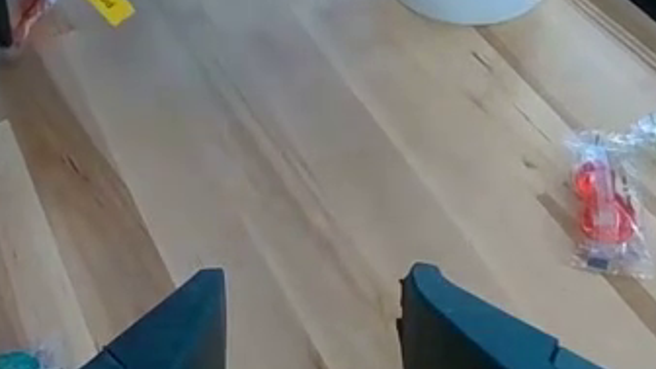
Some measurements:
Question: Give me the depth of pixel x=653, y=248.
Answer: about 317 mm

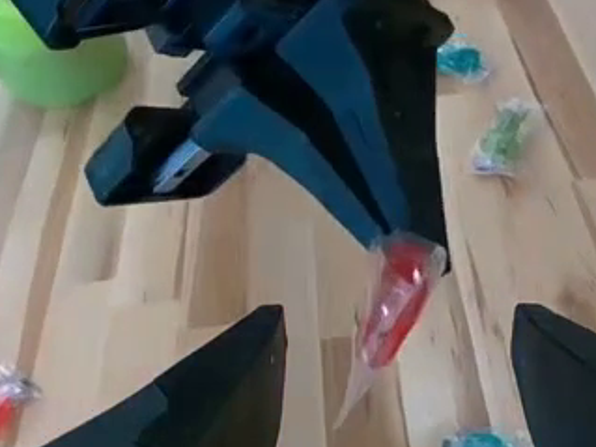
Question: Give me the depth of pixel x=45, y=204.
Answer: about 469 mm

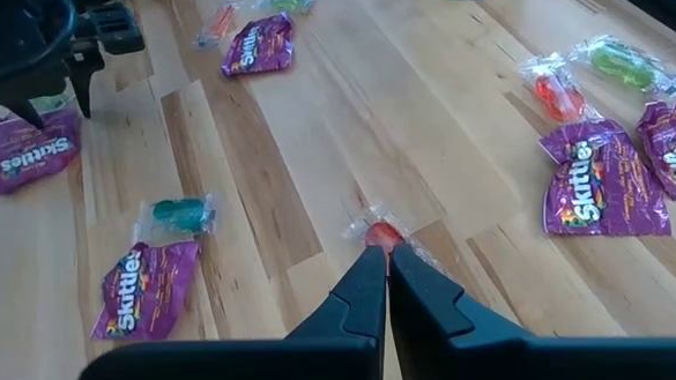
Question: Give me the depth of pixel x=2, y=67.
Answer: about 264 mm

